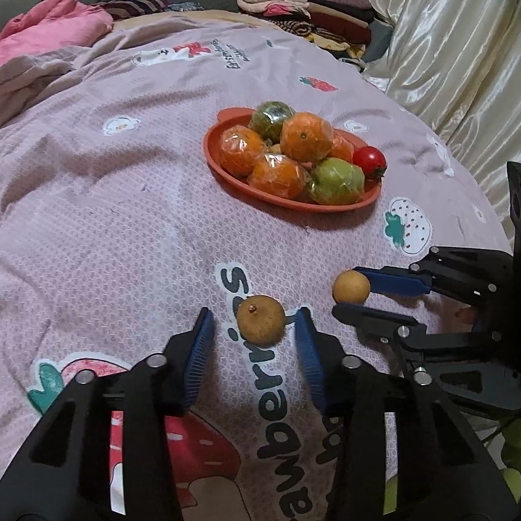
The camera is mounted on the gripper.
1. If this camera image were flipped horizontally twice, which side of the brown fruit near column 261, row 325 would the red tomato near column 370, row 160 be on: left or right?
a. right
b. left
a
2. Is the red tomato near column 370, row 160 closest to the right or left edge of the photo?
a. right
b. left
a
